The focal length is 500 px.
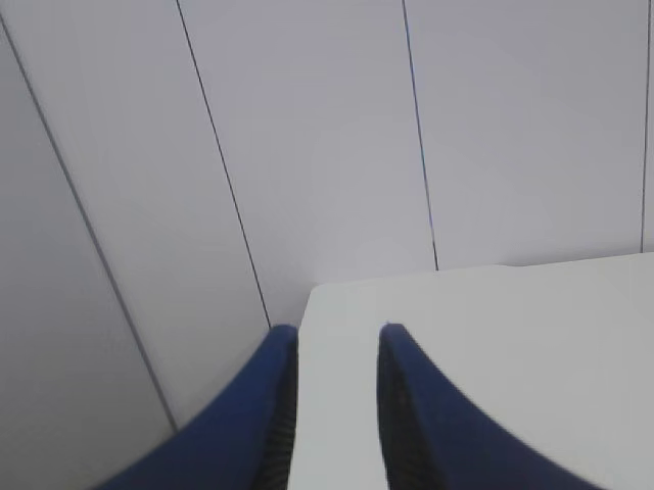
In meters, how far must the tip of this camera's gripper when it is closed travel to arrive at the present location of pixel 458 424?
0.047

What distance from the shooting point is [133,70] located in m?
0.963

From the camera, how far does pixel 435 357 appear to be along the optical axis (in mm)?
827

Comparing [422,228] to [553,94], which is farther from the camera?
[422,228]

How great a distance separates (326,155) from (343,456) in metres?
0.560

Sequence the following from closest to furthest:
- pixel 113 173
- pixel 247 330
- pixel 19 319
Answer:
pixel 19 319 < pixel 113 173 < pixel 247 330

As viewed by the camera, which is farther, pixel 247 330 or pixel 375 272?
pixel 247 330

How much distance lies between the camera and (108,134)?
1.021m

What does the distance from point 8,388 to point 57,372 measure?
0.353 feet

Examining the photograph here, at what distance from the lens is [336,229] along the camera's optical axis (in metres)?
1.073

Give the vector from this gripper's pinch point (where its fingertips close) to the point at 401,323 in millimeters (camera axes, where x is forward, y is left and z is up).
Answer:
(822, -134, -145)

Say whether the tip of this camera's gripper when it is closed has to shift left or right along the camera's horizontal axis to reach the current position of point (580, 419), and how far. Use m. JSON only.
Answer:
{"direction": "right", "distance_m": 0.324}

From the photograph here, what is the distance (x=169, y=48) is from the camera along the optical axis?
0.940 metres

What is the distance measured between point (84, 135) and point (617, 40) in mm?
1013

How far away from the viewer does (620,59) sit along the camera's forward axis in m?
0.880

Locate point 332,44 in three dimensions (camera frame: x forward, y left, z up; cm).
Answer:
(91.3, -0.7, 33.5)

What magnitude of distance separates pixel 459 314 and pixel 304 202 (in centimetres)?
38.4

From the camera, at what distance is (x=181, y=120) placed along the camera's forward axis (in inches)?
39.24

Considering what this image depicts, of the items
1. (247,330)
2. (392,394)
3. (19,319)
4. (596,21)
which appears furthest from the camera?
(247,330)

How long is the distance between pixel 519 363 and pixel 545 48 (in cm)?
54.2

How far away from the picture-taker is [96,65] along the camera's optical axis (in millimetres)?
965

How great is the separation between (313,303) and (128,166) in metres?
0.481

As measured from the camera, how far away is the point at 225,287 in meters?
1.157

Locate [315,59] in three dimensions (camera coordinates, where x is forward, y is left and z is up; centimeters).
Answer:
(92.7, 2.5, 31.2)

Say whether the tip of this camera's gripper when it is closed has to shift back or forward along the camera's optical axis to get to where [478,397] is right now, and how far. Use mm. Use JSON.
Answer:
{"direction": "forward", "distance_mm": 605}

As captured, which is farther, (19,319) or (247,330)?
(247,330)

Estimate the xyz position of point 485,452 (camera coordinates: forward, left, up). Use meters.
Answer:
(0.069, -0.021, -0.030)
